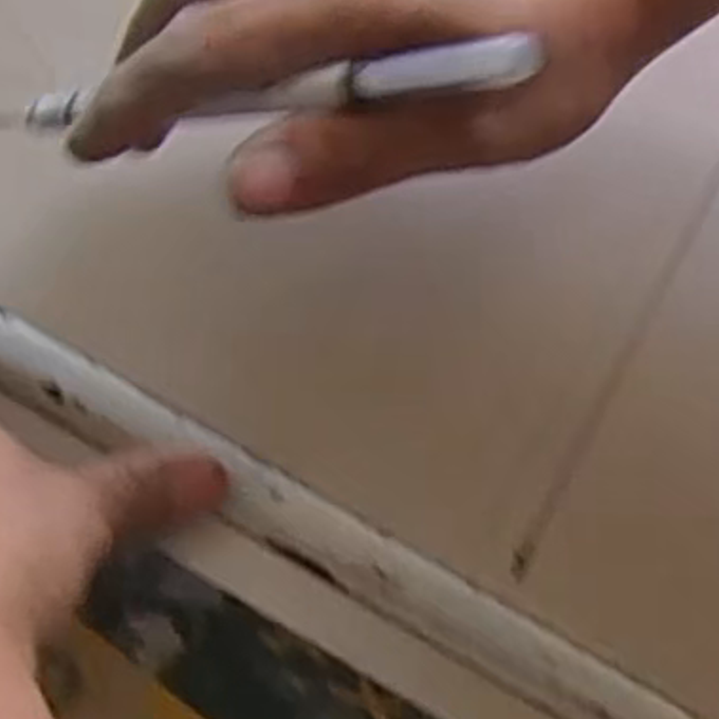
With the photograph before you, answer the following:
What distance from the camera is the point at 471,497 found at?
1.154ft

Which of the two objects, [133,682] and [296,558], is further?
[133,682]

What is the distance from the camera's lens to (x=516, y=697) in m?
0.344

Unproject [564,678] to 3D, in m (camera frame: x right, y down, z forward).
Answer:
(0.064, 0.098, 0.340)

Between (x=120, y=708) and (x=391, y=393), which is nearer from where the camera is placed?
(x=391, y=393)

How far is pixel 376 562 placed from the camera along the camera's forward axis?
0.348m

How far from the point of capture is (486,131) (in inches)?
10.52

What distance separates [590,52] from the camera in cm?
27.1

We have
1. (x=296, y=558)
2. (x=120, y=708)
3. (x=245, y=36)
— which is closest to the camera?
(x=245, y=36)

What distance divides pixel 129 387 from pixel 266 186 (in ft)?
0.389

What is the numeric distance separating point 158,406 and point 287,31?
0.146 metres

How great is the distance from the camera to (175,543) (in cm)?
35.1

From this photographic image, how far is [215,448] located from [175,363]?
0.102ft

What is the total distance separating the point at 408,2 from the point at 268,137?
0.049m

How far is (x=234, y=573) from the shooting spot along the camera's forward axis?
0.351m

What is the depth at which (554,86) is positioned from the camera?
270 mm

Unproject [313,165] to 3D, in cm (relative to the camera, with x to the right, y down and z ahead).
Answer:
(-1.1, -4.9, 26.5)

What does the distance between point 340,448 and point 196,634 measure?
99mm

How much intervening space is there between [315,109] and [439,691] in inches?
7.42

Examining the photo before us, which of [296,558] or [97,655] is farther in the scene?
[97,655]

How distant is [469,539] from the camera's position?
0.349m

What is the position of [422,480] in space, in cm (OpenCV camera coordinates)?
(2.1, 3.9, 35.4)

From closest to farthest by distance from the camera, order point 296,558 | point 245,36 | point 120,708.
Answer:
point 245,36, point 296,558, point 120,708
